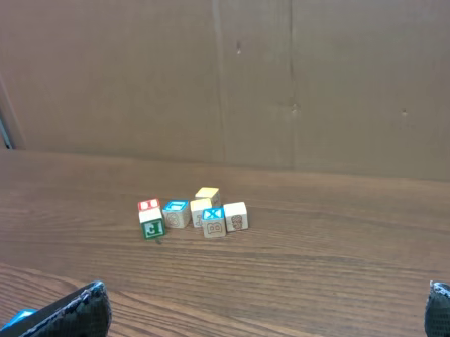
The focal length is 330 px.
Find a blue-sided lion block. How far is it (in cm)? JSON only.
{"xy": [178, 216], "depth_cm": 47.3}
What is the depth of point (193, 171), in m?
0.685
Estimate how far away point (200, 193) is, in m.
0.518
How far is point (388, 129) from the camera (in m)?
0.574
